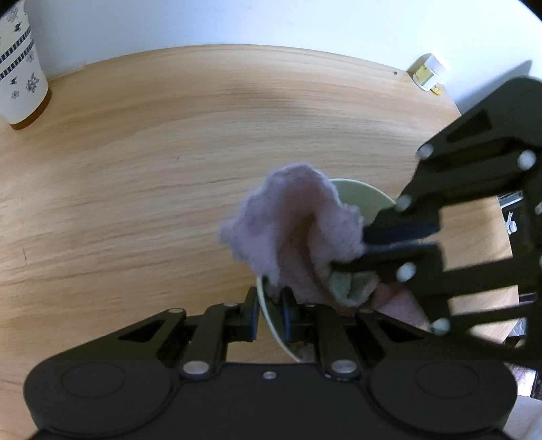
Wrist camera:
Where along the depth axis is point [381, 151], counting from the camera?
Answer: 25.6 cm
Give a pixel on a pale green bowl, and its distance along the optical axis in centimeters.
Answer: [369, 200], 16.9 cm
What's the distance to point [170, 238] from the camera position?
Answer: 18.1 cm
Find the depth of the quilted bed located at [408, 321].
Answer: I can't see the quilted bed here.
